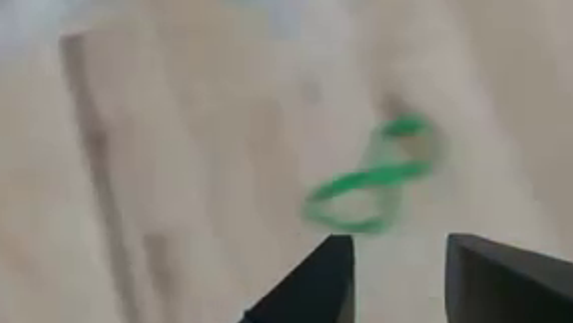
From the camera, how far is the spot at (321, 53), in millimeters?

That's 298 mm.

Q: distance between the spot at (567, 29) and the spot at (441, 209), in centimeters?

Estimated: 10.8 cm.

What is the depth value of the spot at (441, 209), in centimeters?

It's 27.7 cm away.

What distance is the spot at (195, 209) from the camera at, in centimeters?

Its depth is about 28.3 cm.

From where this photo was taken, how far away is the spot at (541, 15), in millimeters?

Around 298 mm.

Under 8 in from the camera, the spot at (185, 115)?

nope

